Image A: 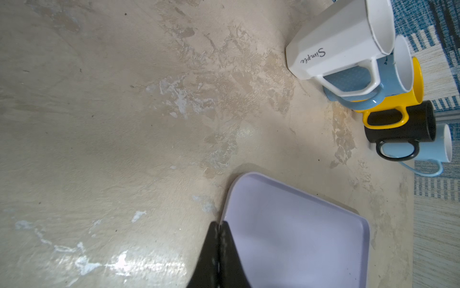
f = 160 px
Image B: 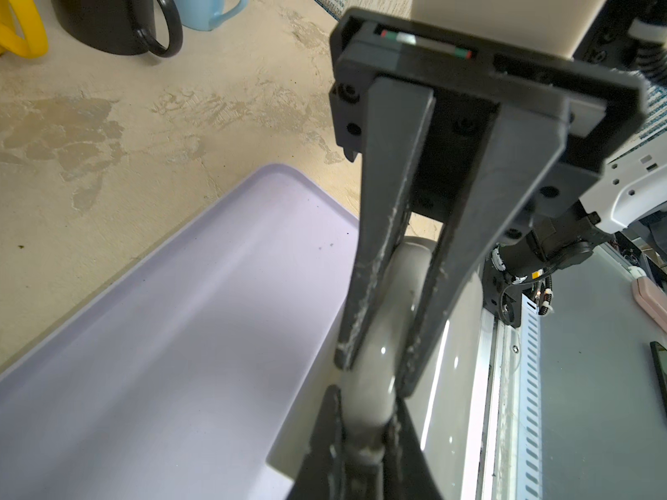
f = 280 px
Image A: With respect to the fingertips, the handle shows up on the right side of the frame.
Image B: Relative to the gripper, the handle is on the left.
